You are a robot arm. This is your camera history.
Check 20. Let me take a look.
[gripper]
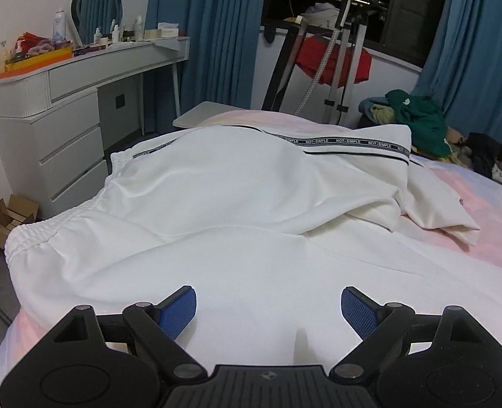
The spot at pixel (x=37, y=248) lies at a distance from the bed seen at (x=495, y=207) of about 94.7 cm.
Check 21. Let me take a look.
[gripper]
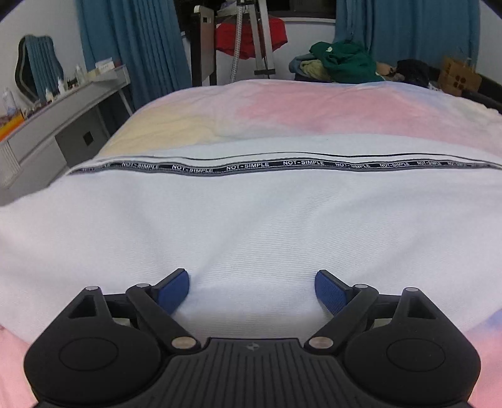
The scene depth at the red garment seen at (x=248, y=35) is 101.6 cm.
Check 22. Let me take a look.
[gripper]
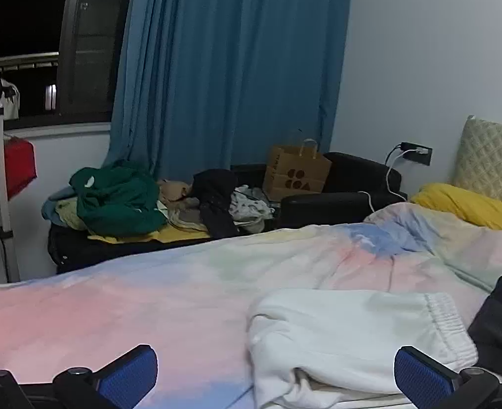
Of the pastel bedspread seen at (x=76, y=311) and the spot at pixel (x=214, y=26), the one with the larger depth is the spot at pixel (x=214, y=26).
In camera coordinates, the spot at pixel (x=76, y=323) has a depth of 58.7 cm.
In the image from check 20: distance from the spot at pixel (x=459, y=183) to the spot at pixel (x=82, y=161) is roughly 145.7 cm
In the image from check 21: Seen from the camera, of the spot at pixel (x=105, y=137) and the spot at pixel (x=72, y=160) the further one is the spot at pixel (x=105, y=137).
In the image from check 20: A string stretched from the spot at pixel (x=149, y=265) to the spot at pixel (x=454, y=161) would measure 155.5 cm.
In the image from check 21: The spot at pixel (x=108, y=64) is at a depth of 122.5 cm.
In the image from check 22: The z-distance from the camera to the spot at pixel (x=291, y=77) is 208.3 cm.
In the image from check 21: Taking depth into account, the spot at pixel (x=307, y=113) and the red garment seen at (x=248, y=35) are 104.5 cm apart.
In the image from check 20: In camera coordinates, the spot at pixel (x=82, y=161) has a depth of 112.5 cm.
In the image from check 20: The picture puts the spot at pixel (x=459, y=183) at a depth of 56.7 cm.
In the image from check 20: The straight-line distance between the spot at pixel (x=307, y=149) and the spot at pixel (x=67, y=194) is 112.8 cm.
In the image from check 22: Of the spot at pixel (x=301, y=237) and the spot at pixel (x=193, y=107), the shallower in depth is the spot at pixel (x=301, y=237).
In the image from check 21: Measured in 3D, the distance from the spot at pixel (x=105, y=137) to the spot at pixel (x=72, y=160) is 46.8 cm.
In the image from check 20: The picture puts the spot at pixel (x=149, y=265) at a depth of 25.2 cm.
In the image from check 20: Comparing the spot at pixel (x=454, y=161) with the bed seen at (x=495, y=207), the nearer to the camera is the bed seen at (x=495, y=207).
